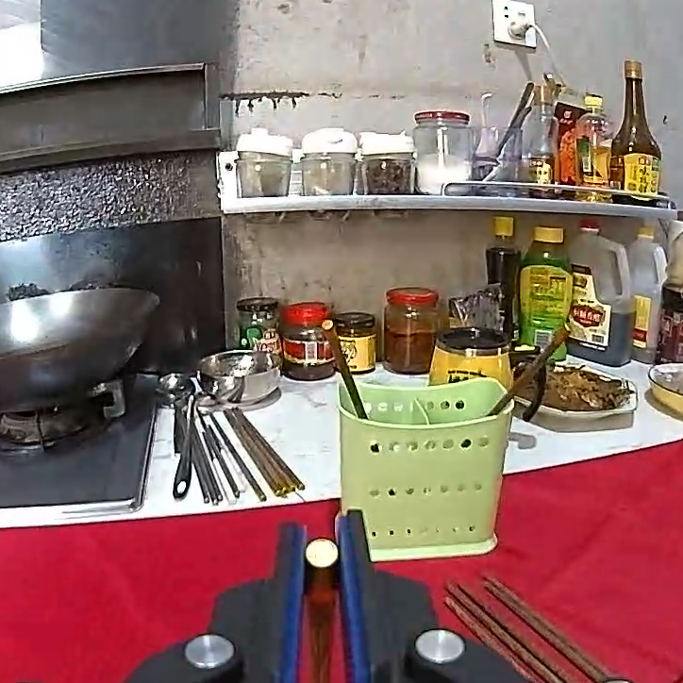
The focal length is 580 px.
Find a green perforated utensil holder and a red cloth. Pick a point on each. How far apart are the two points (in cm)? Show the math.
Green perforated utensil holder: at (423, 471), depth ≈ 45.1 cm
Red cloth: at (643, 552), depth ≈ 45.4 cm
Difference across the image ≈ 22.8 cm
Depth difference = 45.4 − 45.1 = 0.3 cm
Straight-line distance = √(difference across the image² + depth difference²) = √(22.8² + 0.3²) = 22.8 cm
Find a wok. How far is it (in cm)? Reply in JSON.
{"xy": [98, 335], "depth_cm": 60.5}
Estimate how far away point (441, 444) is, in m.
0.442
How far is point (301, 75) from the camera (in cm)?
81.6
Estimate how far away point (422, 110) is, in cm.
86.9
